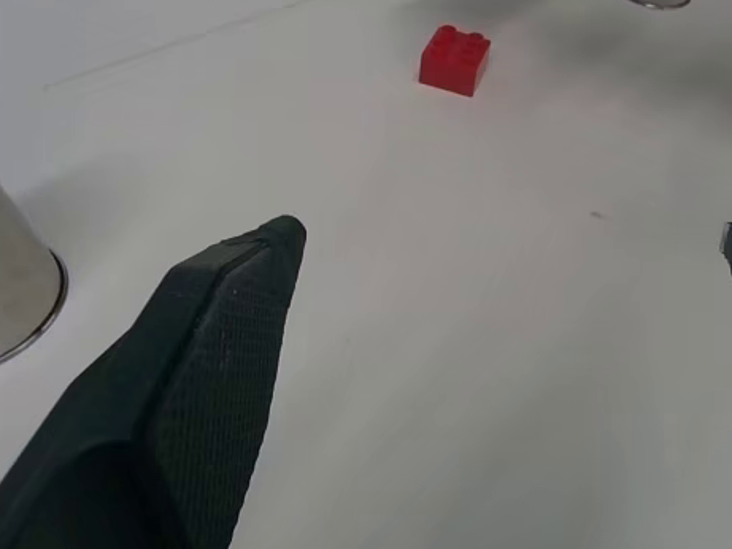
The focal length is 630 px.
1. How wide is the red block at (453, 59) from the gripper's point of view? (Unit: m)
0.034 m.
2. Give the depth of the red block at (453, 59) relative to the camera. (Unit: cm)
32.9 cm.
